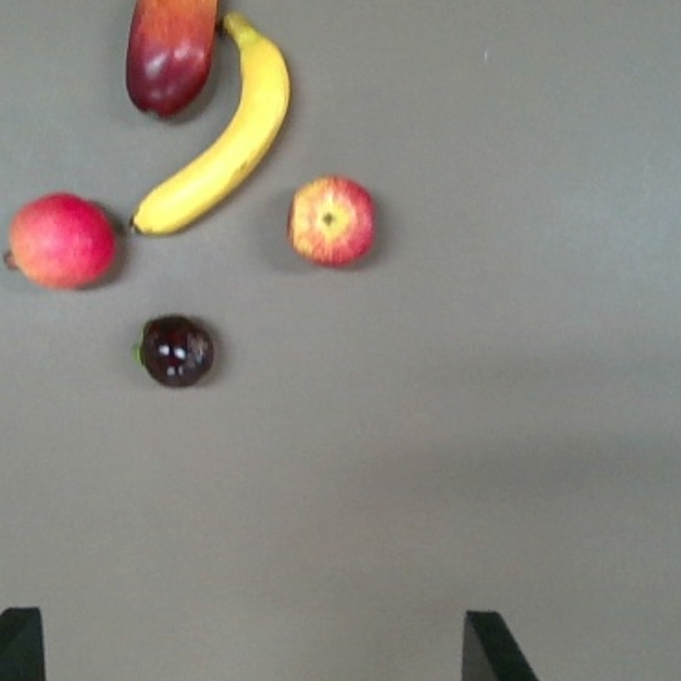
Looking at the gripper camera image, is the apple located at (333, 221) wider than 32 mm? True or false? True.
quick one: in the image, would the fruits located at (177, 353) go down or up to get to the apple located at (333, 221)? up
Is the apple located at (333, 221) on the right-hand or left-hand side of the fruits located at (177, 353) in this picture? right
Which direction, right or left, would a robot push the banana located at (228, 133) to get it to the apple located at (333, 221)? right
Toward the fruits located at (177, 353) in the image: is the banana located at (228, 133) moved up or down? down
